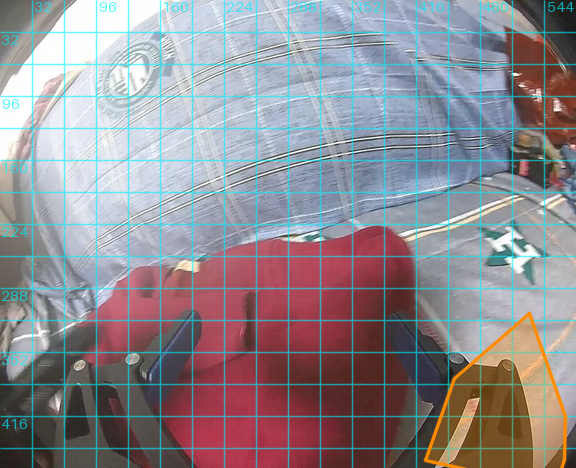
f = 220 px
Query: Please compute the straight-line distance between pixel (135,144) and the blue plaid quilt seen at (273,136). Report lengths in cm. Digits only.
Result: 22
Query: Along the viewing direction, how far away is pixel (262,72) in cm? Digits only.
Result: 23
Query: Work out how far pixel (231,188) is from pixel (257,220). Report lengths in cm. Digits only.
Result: 6
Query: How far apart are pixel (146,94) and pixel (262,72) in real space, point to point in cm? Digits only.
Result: 18
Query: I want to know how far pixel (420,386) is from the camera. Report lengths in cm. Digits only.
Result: 6
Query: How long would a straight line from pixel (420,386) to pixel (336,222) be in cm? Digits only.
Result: 23
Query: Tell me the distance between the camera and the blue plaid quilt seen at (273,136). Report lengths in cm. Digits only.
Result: 26
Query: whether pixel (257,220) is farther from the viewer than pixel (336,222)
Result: Yes
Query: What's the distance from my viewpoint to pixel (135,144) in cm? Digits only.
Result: 25
